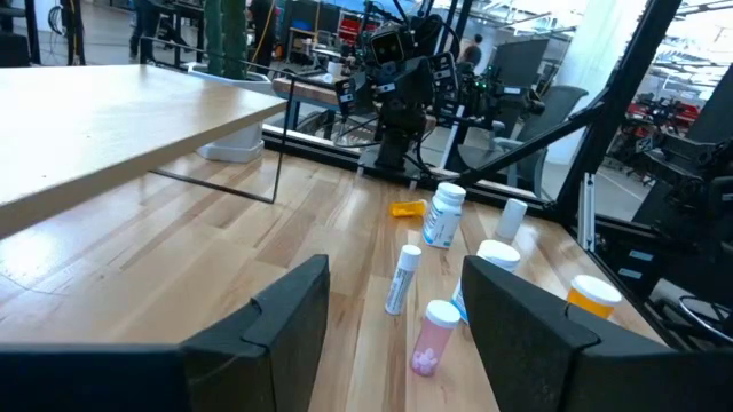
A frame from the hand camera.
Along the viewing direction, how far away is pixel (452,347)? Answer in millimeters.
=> Somewhere near 348 millimeters.
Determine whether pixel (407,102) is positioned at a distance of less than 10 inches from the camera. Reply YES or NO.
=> NO
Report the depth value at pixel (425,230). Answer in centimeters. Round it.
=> 54 centimeters.
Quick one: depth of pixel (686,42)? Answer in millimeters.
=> It's about 3524 millimeters away.
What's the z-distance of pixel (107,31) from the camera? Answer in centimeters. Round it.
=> Pixel (107,31) sits about 448 centimeters away.
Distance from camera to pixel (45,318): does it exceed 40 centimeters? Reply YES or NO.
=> NO
